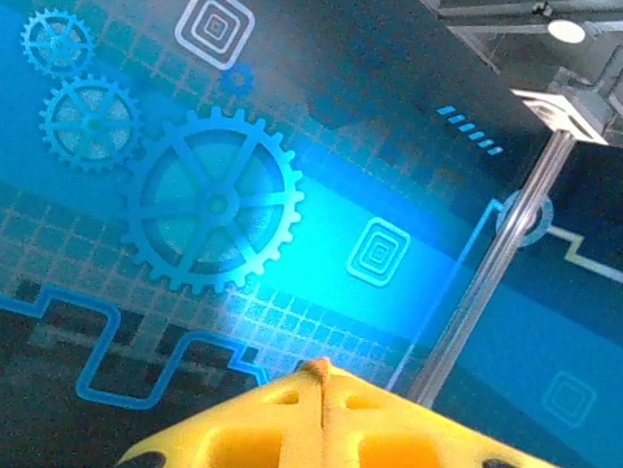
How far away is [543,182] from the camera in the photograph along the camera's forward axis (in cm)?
103.8

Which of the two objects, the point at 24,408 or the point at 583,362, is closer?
the point at 24,408

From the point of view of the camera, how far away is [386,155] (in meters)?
0.874

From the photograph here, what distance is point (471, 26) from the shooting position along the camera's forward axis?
3.741 metres

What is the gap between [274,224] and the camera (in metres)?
0.815

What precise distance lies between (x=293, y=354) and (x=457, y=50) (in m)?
0.611

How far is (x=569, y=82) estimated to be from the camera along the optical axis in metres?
3.576

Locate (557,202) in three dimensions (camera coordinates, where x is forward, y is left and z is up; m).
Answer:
(1.020, -0.502, 0.065)

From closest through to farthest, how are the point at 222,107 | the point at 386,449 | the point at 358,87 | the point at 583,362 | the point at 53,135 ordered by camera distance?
the point at 386,449, the point at 53,135, the point at 222,107, the point at 358,87, the point at 583,362

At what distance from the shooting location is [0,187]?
2.019 ft

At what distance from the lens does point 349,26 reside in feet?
2.501

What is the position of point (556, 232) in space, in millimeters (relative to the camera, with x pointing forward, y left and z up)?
(1001, -488, 4)

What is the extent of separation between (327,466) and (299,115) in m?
0.741

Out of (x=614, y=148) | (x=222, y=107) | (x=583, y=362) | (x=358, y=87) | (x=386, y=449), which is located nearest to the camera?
(x=386, y=449)

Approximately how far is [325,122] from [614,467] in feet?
2.307

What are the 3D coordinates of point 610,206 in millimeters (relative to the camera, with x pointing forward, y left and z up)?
(935, -561, 52)

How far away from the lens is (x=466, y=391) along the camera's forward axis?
103.0 centimetres

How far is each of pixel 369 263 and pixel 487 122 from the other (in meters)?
0.354

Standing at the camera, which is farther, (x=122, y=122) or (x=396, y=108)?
(x=396, y=108)

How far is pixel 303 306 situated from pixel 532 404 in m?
0.456

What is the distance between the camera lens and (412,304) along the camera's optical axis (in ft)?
3.345

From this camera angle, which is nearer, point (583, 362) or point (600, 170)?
point (583, 362)

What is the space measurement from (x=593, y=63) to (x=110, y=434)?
4.050 metres
